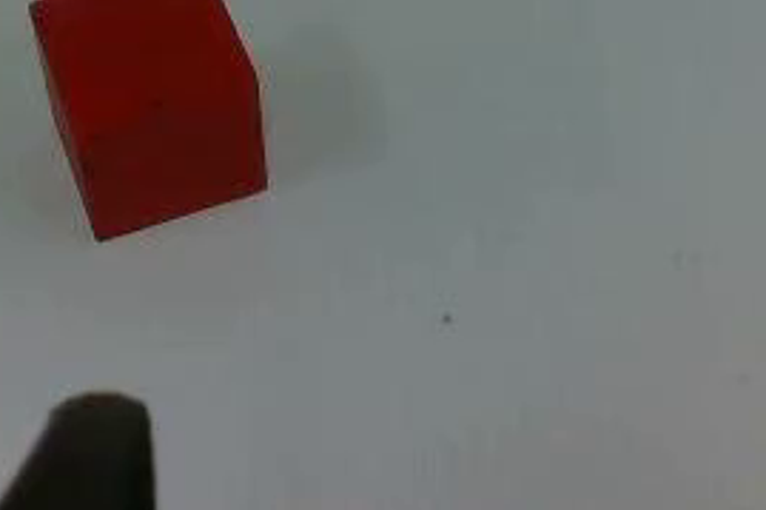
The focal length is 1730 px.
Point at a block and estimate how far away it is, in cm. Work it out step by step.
Pixel: (149, 92)
Endpoints: (55, 124), (251, 65)
Size in the image = √((251 - 55)² + (124 - 65)²) = 205 px
Actual size ≈ 5.0 cm
Depth = focal length × actual size / size in the image = 1730 × 5.0 / 205 = 42.2 cm
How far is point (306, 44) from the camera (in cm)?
50.2
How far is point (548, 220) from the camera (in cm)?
45.5
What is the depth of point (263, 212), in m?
0.462
